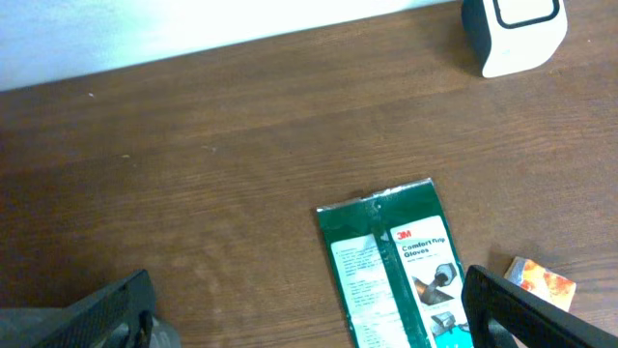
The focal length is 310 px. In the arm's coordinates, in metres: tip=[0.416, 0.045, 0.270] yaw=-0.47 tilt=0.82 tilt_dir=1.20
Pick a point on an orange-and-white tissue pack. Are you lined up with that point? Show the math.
Orange-and-white tissue pack: at (544, 283)
Spot straight below the gripper: (335, 289)
Offset right in the image ≈ 0.210 m
Offset up in the image ≈ 0.004 m
Image right, in the arm's axes = (cos(yaw), sin(yaw)) = (cos(-0.47), sin(-0.47)) = (0.892, -0.453)
Image up, in the arm's axes = (-sin(yaw), cos(yaw)) = (0.453, 0.892)
Move = offset right · image right + offset up · image up = 0.210 · (0.892, -0.453) + 0.004 · (0.453, 0.892) = (0.189, -0.092) m
New position = tip + move = (0.416, 0.045) + (0.189, -0.092) = (0.605, -0.047) m
Length of the move = √(0.189² + (-0.092)²) = 0.210 m
Lined up (within 0.02 m)? 0.210 ≥ 0.02, so no
